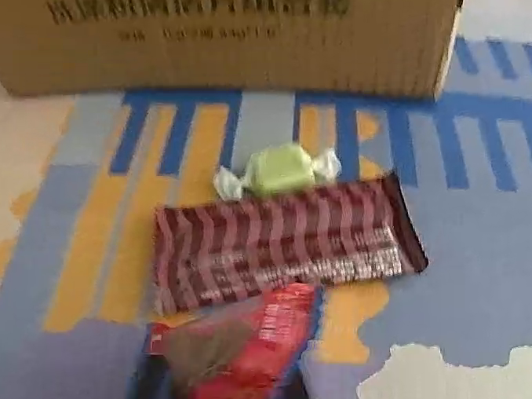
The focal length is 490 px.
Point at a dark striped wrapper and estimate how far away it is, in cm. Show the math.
Pixel: (220, 253)
Endpoints: (154, 262), (408, 219)
Size in pixels = sqrt((408 - 154)^2 + (262 - 219)^2) = 258 px
Physical size: about 9.5 cm
Depth = focal length * physical size / size in pixels = 490 * 9.5 / 258 = 18.0 cm
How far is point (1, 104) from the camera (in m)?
0.257
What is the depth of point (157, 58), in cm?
21.8
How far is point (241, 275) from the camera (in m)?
0.166
